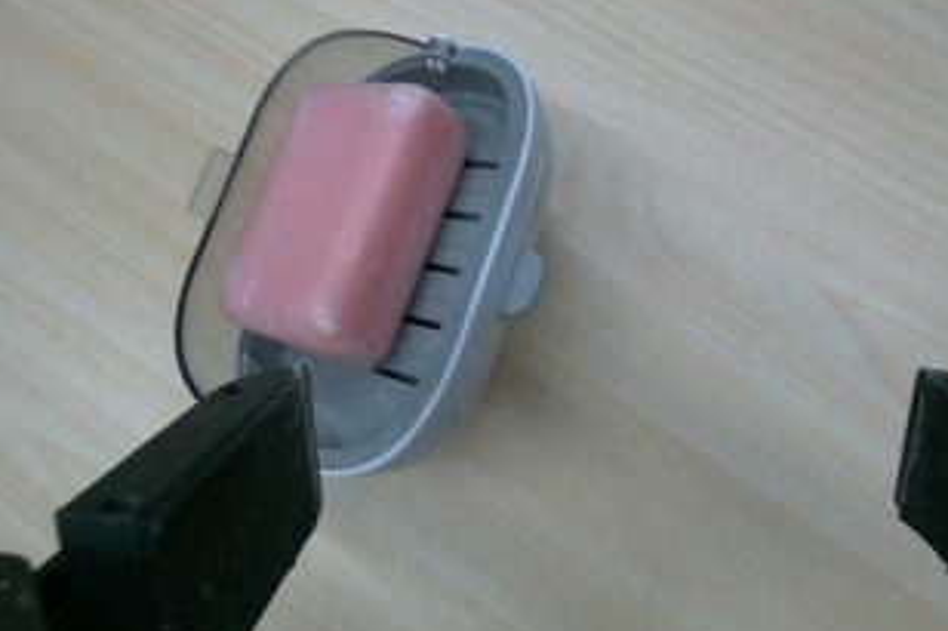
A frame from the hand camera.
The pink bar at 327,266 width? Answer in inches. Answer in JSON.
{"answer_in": 1.9}
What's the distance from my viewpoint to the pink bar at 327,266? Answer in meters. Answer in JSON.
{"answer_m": 0.173}
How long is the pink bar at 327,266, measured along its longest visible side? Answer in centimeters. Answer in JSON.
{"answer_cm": 7.5}
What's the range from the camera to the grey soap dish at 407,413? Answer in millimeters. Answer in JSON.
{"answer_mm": 171}
